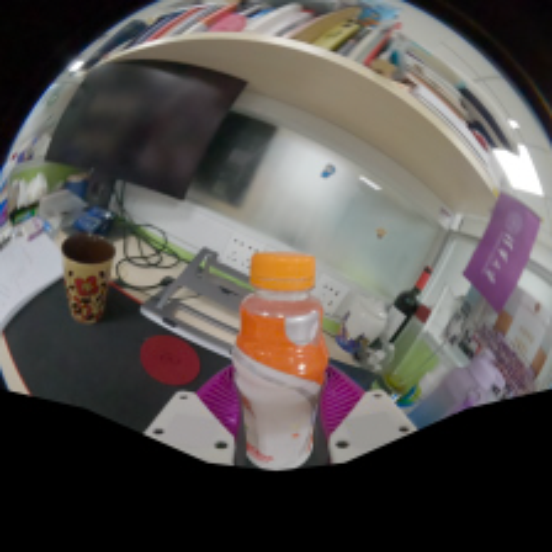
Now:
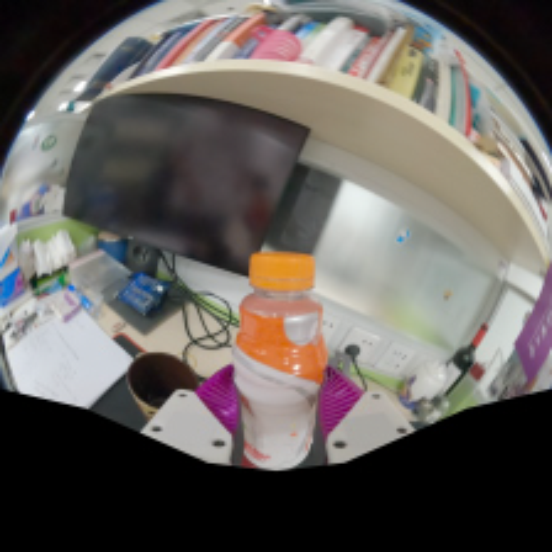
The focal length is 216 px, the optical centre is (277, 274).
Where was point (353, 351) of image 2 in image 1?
hidden
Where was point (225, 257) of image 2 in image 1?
[164, 181]
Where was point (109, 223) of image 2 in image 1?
[79, 159]
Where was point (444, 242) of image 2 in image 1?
[375, 181]
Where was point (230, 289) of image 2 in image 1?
[167, 218]
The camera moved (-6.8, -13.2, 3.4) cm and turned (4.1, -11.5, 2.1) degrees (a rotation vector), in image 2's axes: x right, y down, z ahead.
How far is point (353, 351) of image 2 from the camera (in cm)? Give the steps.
Same point in image 1: hidden, so can't triangulate
Depth by eye ~ 45.1 cm
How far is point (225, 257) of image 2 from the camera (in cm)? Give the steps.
Same point in image 1: (164, 181)
Lens distortion: too large to triangulate
Depth by eye ~ 41.6 cm
